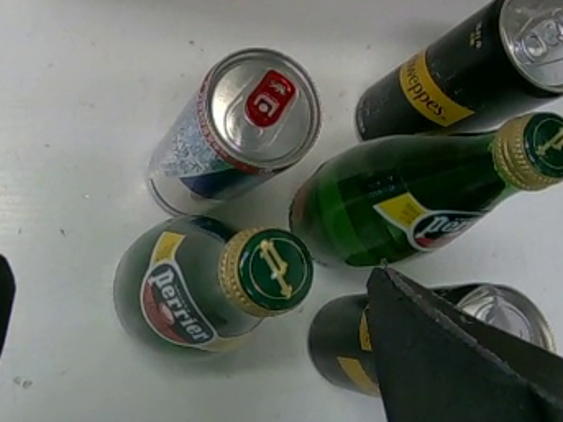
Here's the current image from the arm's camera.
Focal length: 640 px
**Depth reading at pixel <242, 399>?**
0.375 meters

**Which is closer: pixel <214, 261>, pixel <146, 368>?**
pixel <214, 261>

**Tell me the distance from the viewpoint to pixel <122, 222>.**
0.366 meters

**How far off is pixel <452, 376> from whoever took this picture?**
0.102 meters

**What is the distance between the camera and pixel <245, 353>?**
0.380 meters

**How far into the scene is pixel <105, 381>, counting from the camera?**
0.349 meters

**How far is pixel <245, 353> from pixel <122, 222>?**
0.106 meters

